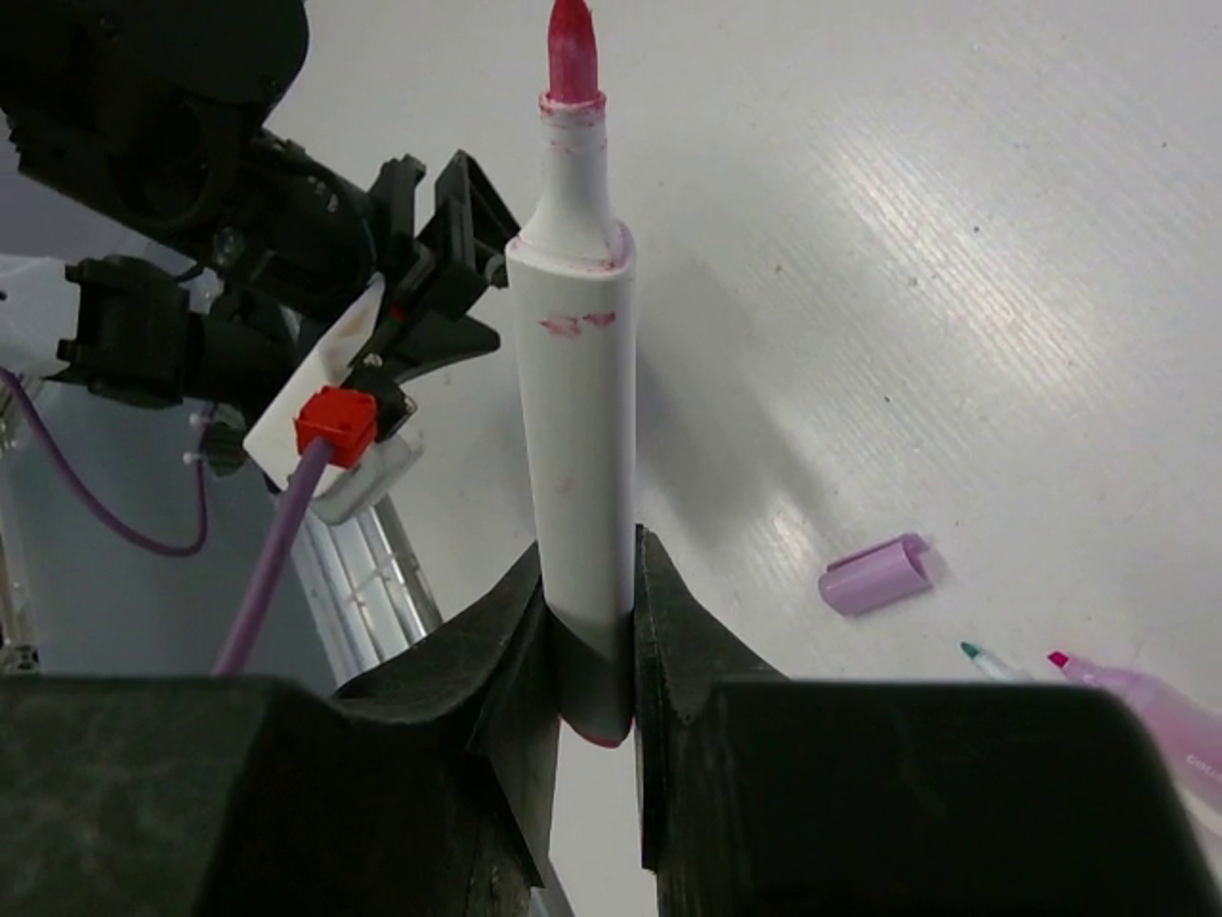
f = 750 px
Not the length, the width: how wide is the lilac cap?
2.2 cm.
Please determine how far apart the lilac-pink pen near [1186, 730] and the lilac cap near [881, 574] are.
11.0 cm.
